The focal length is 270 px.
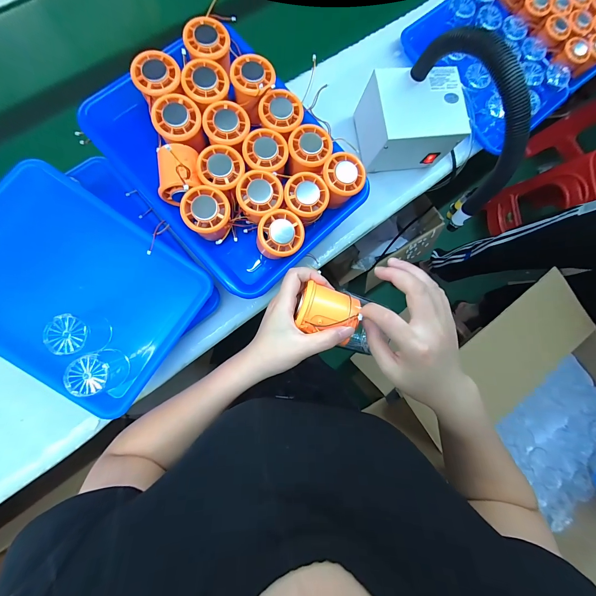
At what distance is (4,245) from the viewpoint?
15.83 inches

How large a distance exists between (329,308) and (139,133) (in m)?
0.402

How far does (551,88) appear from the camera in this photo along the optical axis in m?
0.567

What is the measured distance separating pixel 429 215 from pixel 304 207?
84.2cm

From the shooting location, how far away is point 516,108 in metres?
0.360

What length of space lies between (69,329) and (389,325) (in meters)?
0.404

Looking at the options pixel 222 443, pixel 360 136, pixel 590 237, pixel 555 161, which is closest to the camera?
pixel 222 443

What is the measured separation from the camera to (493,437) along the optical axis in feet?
0.912

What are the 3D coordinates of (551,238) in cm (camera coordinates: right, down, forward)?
(79.6, -18.8, 85.4)

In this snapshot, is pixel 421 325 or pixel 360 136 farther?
pixel 360 136

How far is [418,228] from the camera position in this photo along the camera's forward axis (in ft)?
3.514

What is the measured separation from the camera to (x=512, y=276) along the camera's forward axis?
1039mm

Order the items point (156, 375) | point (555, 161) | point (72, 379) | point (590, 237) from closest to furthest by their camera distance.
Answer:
point (72, 379)
point (156, 375)
point (590, 237)
point (555, 161)

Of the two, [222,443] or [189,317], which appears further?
[189,317]

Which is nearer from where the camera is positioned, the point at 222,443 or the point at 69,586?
the point at 69,586

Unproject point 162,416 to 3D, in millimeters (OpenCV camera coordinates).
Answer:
(-145, 127, 291)

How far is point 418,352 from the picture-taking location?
21.7cm

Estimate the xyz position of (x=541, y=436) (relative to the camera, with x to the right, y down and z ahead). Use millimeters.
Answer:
(652, 371, 727)

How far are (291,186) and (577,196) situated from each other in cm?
121.5

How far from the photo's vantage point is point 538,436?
721 millimetres

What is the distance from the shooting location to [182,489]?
17.3cm

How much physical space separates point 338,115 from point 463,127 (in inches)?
9.36

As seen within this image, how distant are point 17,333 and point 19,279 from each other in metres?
0.082
